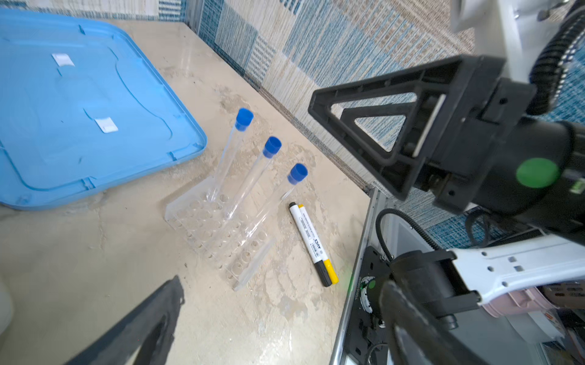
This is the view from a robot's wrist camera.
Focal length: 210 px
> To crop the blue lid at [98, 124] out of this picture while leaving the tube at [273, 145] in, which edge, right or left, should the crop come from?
left
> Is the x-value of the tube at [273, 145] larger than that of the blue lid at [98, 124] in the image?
yes
